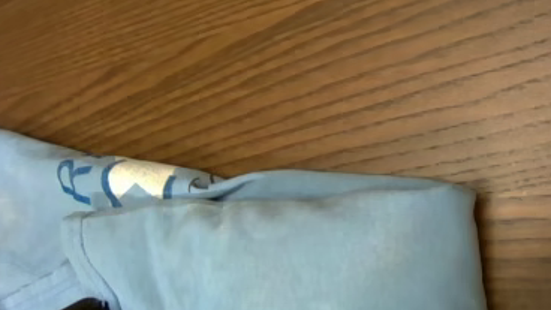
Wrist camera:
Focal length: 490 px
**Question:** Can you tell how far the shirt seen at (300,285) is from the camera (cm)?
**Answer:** About 23.6 cm.

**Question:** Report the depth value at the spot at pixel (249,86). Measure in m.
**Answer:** About 0.298 m.

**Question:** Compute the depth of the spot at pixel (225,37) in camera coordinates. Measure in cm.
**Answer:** About 30.9 cm.

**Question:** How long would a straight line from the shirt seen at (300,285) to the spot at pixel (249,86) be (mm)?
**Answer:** About 124 mm.

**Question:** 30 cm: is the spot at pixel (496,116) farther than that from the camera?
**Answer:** No.

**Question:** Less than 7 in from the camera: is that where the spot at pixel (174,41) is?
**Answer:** No.

